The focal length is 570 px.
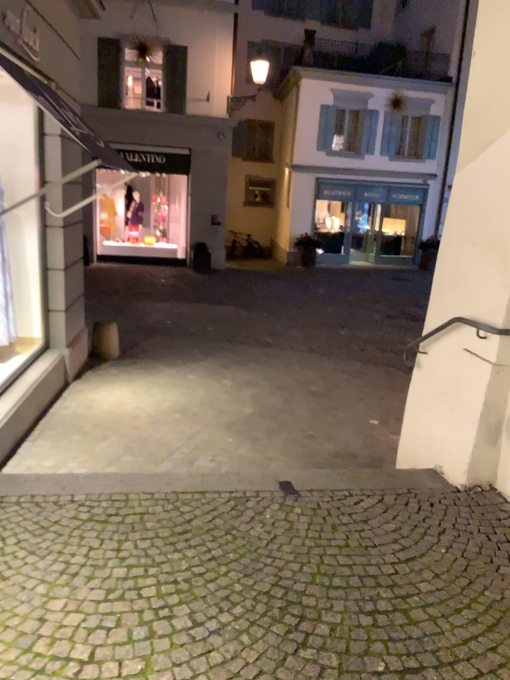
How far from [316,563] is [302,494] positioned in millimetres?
638

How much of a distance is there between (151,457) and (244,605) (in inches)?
89.2

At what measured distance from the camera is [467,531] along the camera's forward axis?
258 centimetres

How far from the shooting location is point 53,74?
464 centimetres

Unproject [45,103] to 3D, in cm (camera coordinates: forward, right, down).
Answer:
(322, -118, -130)

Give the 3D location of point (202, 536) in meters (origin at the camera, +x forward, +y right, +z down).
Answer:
(2.44, -0.22, 0.88)

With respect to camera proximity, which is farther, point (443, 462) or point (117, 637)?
point (443, 462)

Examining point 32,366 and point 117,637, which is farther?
point 32,366

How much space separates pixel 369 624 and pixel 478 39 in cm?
312

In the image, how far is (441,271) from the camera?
134 inches

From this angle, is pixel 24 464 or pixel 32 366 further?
pixel 32 366

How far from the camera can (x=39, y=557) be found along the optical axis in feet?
7.23

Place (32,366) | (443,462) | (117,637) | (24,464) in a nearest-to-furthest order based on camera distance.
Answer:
1. (117,637)
2. (443,462)
3. (24,464)
4. (32,366)

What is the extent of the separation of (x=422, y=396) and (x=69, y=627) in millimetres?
2569

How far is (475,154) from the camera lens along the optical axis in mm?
3271

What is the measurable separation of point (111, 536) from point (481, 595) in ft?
4.85

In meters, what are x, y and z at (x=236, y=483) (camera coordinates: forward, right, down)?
(2.98, -0.09, 0.79)

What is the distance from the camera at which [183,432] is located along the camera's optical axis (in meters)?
4.60

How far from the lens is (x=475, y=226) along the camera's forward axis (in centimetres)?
322

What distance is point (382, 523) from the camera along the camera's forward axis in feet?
8.61

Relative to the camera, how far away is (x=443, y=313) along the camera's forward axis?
133 inches

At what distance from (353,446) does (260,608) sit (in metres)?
2.67

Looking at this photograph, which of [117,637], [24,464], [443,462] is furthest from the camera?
[24,464]
